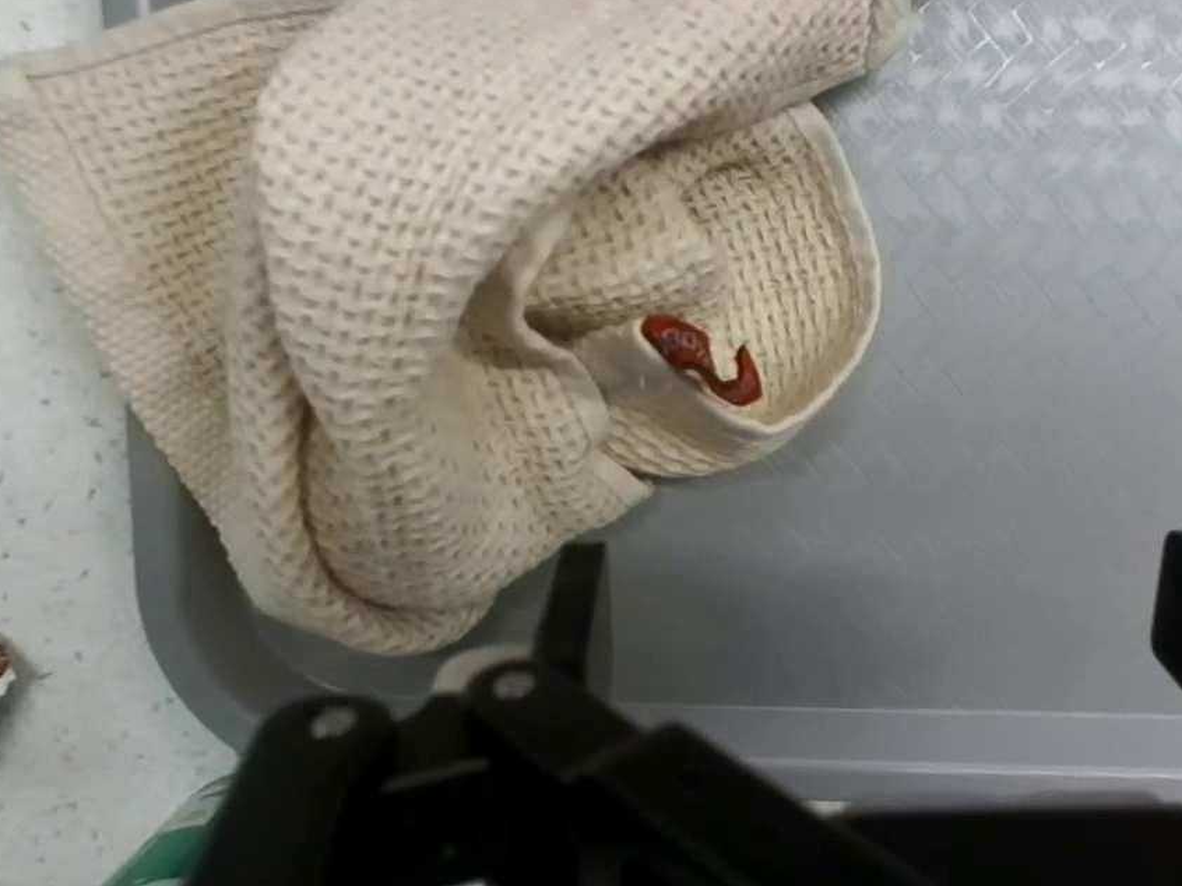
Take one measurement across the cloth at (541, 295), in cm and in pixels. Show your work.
Real size ~ 18.8 cm
Endpoints: (100, 348), (875, 256)
Size in pixels = sqrt((875 - 100)**2 + (348 - 256)**2) = 780 px
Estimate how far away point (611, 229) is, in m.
0.219
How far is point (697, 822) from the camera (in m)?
0.085
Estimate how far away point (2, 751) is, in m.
0.287
